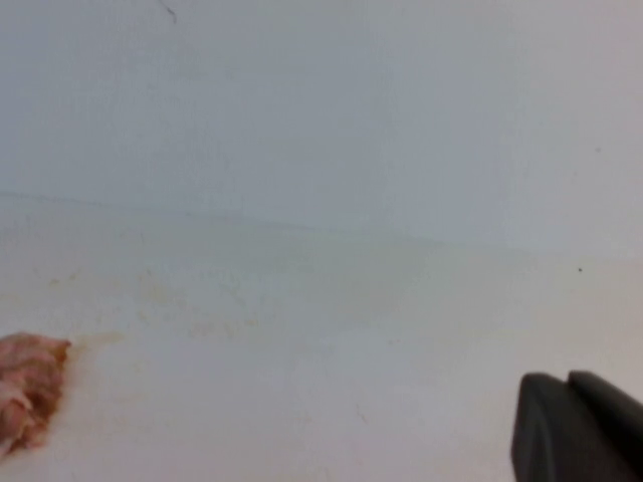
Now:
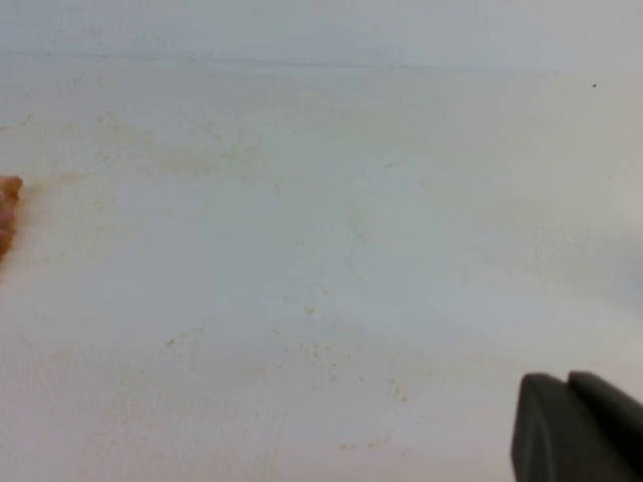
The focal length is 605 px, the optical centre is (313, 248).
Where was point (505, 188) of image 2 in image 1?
[496, 368]
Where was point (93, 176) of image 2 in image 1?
[132, 336]
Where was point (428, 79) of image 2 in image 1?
[430, 248]
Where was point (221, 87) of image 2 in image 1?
[247, 248]
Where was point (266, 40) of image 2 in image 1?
[288, 203]
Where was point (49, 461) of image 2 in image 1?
out of view
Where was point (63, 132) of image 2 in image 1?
[107, 288]
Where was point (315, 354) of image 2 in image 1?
out of view
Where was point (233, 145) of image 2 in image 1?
[256, 309]
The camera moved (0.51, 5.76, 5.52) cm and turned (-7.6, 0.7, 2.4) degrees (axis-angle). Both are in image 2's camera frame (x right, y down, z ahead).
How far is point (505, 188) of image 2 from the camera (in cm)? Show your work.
Same point in image 1: (496, 368)
Lens distortion: small
With the camera's turn undone = (496, 368) rotated by (7.6, -0.7, -2.4) degrees = (488, 279)
Shift in y = 279 − 188 = 91 px
Pixels from centre = 279 − 248 = 31 px
Depth = (focal length × move down − pixels from centre × move ahead) ÷ shift = (605 × 5.76 − 31 × 5.52) ÷ 91 = (3484.8 − 171.12) ÷ 91 = 3313.68 ÷ 91 = 36.4 cm
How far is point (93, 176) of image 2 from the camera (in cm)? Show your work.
Same point in image 1: (132, 336)
Lens distortion: small
With the camera's turn undone = (132, 336) rotated by (7.6, -0.7, -2.4) degrees = (128, 263)
Shift in y = 263 − 176 = 87 px
Pixels from centre = 263 − 248 = 15 px
Depth = (focal length × move down − pixels from centre × move ahead) ÷ shift = (605 × 5.76 − 15 × 5.52) ÷ 87 = (3484.8 − 82.8) ÷ 87 = 3402 ÷ 87 = 39.1 cm
